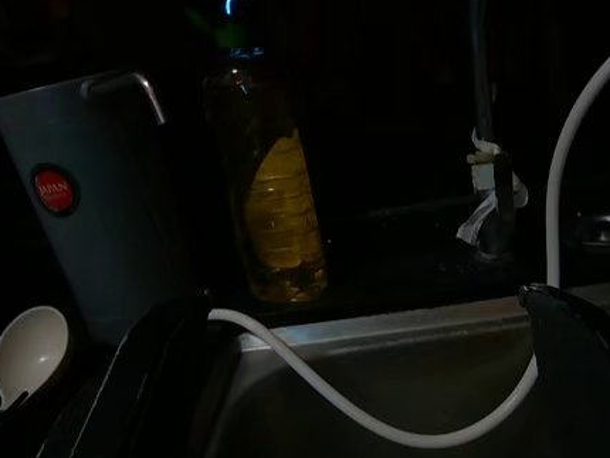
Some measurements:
1. What's the depth to pixel (141,241)? Round it. Reply in plain English.
The camera is separated from pixel (141,241) by 51 cm.
2. What's the depth to pixel (290,318)? Round it. Reply in plain English.
The camera is separated from pixel (290,318) by 56 cm.
3. What's the depth to pixel (126,240)? Round it. Reply in plain English.
The camera is separated from pixel (126,240) by 50 cm.
4. What's the depth to pixel (324,288)? Round it. Reply in plain English.
The camera is separated from pixel (324,288) by 57 cm.
